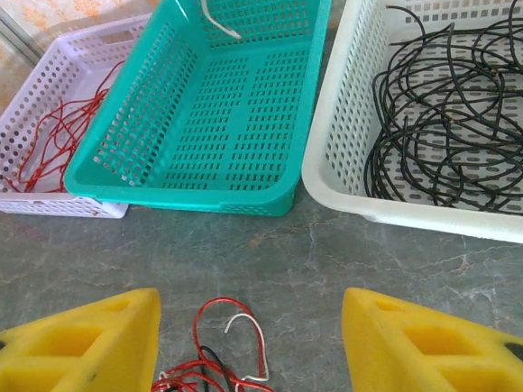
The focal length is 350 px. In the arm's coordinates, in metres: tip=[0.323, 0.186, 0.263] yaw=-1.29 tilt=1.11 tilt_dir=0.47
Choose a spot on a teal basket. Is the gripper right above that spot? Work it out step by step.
Teal basket: at (199, 128)
Spot straight below the gripper: (359, 382)
Offset right in the image ≈ -0.165 m
Offset up in the image ≈ 0.313 m
Image right, in the arm's axes = (cos(yaw), sin(yaw)) = (cos(-1.29), sin(-1.29)) = (0.277, -0.961)
Image up, in the arm's axes = (-sin(yaw), cos(yaw)) = (0.961, 0.277)
Move = offset right · image right + offset up · image up = -0.165 · (0.277, -0.961) + 0.313 · (0.961, 0.277) = (0.255, 0.245) m
New position = tip + move = (0.323, 0.186) + (0.255, 0.245) = (0.578, 0.431) m
Length of the move = √(0.255² + 0.245²) = 0.354 m
Lined up (within 0.02 m)? 0.354 ≥ 0.02, so no
